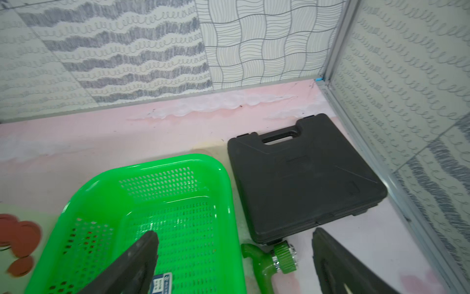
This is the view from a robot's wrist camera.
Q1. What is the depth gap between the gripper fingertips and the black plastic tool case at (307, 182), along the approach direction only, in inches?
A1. 6.3 inches.

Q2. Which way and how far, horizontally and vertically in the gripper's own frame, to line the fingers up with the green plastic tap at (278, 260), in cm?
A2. Right by 6.7 centimeters; down by 16.8 centimeters.

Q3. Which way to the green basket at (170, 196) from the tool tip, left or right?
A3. Left.

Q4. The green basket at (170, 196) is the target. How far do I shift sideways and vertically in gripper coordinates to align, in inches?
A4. Left by 5.1 inches; down by 6.1 inches.

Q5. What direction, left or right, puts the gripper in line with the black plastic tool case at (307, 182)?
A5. Right.

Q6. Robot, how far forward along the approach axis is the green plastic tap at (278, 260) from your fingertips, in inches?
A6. 3.4 inches.

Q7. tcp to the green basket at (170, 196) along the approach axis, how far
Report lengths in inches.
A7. 7.6 inches.

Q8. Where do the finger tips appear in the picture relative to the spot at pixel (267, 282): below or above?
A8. Above.

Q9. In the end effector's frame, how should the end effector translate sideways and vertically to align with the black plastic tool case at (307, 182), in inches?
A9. Right by 4.9 inches; down by 3.6 inches.

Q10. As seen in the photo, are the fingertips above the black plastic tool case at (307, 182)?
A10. No.

